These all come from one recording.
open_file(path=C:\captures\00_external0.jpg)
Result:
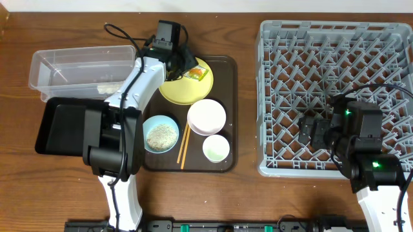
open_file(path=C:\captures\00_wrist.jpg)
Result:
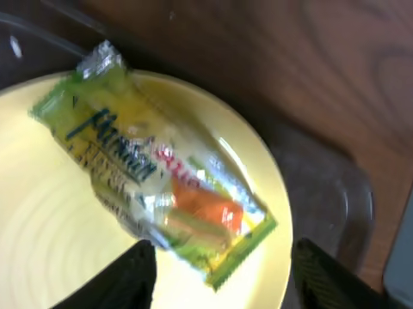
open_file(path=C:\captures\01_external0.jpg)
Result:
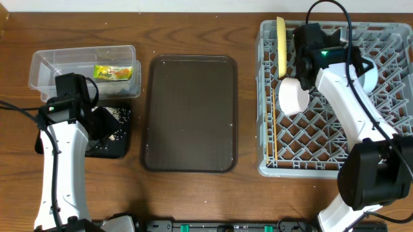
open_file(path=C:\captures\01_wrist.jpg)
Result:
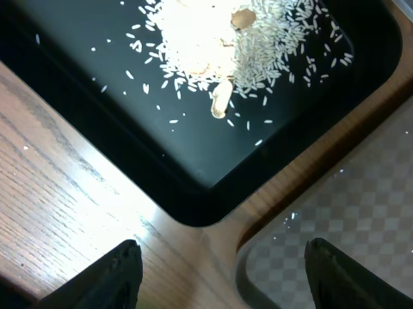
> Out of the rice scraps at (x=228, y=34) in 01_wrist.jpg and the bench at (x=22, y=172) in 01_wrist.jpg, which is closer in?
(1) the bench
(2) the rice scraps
(2)
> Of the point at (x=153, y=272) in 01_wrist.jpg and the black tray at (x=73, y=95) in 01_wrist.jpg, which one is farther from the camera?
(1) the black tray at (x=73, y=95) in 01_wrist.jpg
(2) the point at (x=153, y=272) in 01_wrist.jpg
(2)
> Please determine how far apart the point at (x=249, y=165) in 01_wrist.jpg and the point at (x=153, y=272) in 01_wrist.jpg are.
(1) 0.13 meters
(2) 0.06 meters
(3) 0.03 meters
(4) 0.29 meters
(1)
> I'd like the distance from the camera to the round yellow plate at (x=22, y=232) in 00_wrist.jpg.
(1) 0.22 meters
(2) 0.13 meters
(2)
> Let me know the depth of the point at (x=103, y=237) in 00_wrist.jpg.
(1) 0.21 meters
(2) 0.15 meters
(2)
